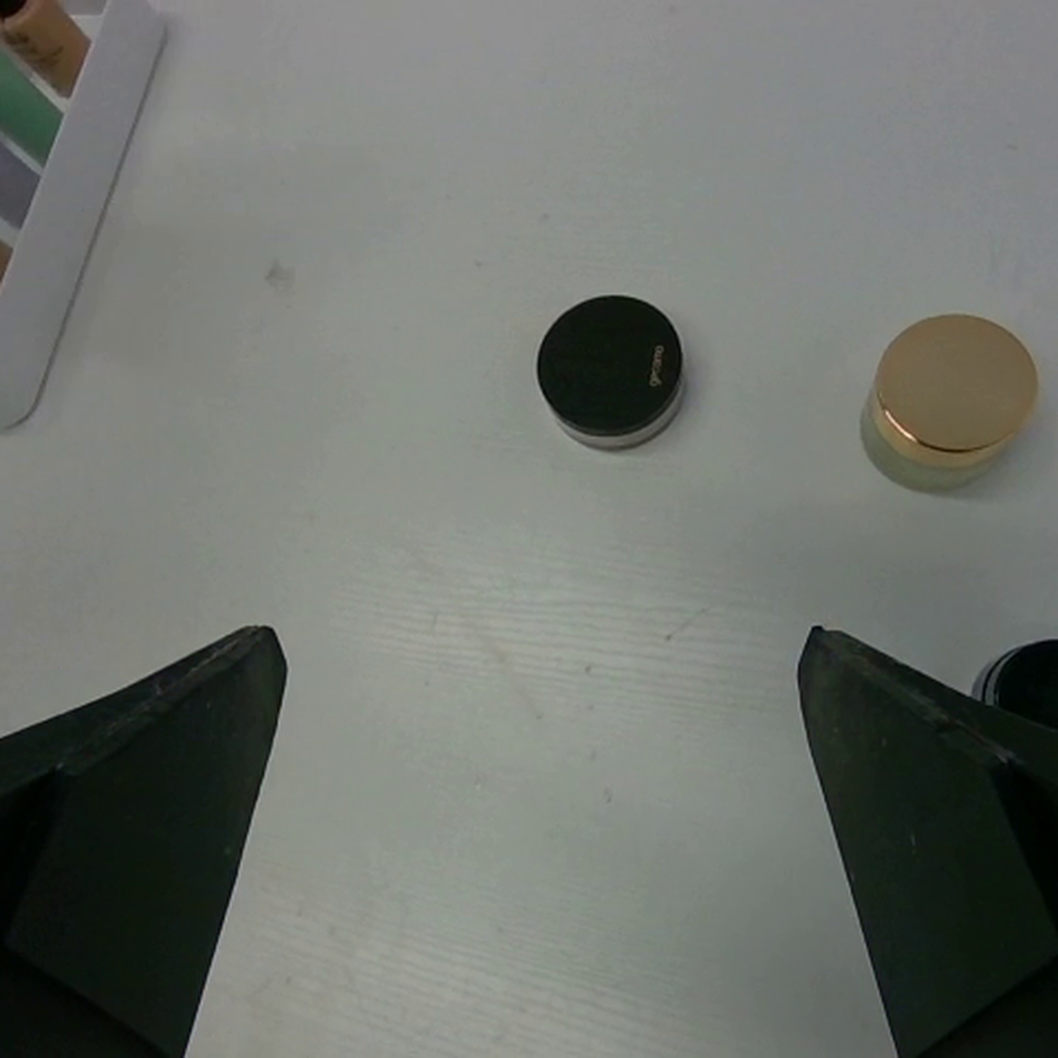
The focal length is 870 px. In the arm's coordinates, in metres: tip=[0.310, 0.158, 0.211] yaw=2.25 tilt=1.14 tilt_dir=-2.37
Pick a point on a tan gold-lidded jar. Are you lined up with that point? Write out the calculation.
Tan gold-lidded jar: pixel (955, 380)
Spot straight below the gripper: (650, 718)
Offset right in the image ~ 0.118 m
Offset up in the image ~ 0.114 m
Image right, in the arm's axes = (cos(yaw), sin(yaw)) = (cos(2.25), sin(2.25)) = (-0.628, 0.778)
Image up, in the arm's axes = (-sin(yaw), cos(yaw)) = (-0.778, -0.628)
Move = offset right * image right + offset up * image up = 0.118 * (-0.628, 0.778) + 0.114 * (-0.778, -0.628) = (-0.163, 0.020) m
New position = tip + move = (0.310, 0.158) + (-0.163, 0.020) = (0.147, 0.178) m
Distance to move = sqrt((-0.163)**2 + 0.020**2) = 0.164 m
Lined up (within 0.02 m)? 0.164 >= 0.02, so no
